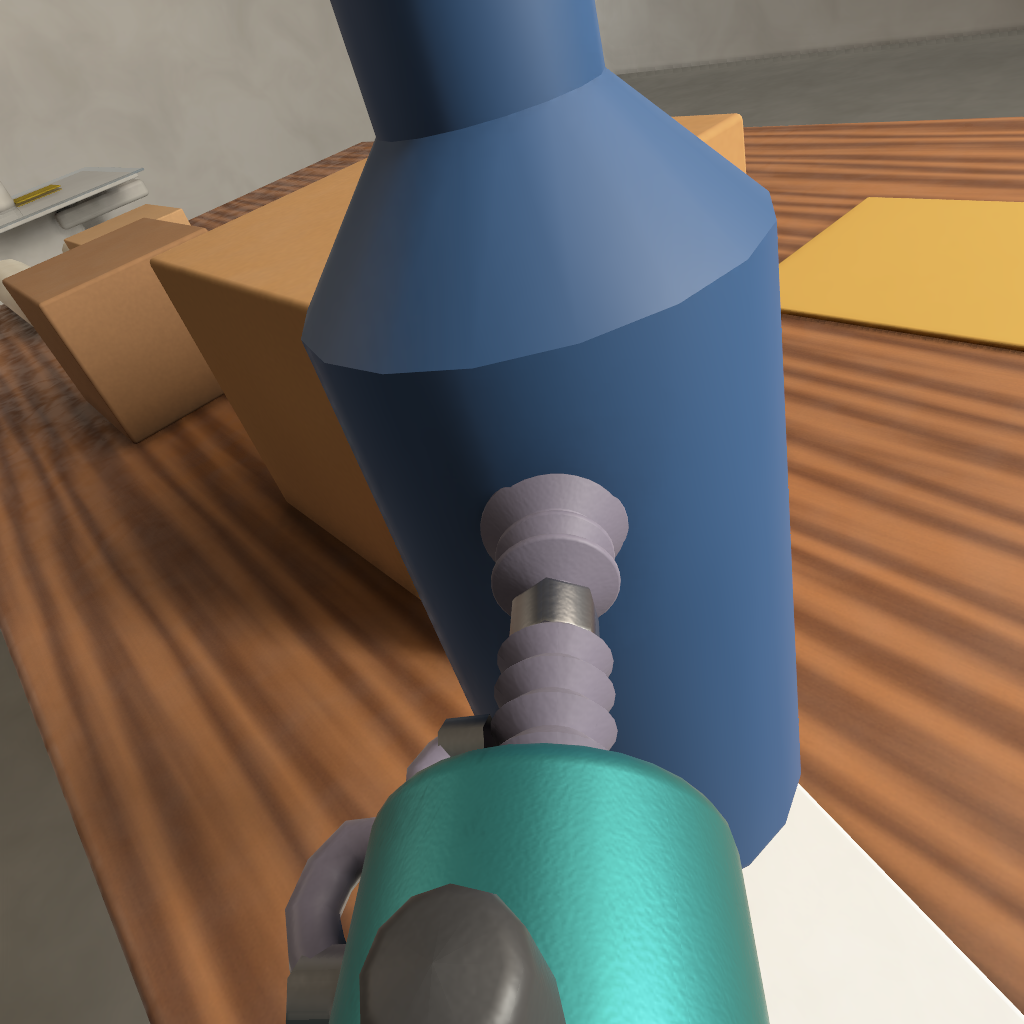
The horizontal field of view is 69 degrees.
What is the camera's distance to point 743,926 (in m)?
0.066

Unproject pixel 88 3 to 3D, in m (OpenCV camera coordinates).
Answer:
(-2.341, -2.811, 4.074)

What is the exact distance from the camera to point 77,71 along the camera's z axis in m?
4.141

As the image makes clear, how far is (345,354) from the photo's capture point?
4.68 inches

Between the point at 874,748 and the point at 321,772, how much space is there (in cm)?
33.5

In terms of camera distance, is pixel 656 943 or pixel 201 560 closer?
pixel 656 943

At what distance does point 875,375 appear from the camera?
66.0 centimetres

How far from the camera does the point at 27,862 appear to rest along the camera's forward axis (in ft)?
5.176

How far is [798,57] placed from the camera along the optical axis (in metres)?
5.340

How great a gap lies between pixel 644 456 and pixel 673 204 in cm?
3.8

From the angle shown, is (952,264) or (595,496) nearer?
(595,496)

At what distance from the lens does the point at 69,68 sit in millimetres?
4114

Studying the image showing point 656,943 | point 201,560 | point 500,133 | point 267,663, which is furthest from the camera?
point 201,560

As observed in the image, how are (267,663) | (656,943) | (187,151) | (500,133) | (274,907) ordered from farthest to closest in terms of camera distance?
(187,151) > (267,663) > (274,907) > (500,133) > (656,943)

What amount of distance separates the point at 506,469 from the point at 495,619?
0.038m

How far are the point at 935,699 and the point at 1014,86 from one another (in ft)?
14.968

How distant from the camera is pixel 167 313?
93.9 cm

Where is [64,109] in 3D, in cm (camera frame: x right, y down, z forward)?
(-252.5, -227.1, 415.9)

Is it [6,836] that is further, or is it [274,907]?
[6,836]

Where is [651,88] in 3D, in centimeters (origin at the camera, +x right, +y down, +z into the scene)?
(110.4, -335.0, 583.0)

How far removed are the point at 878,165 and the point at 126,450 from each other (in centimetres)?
110.2

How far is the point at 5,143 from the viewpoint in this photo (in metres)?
4.042

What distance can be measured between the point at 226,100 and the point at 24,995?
490.5cm
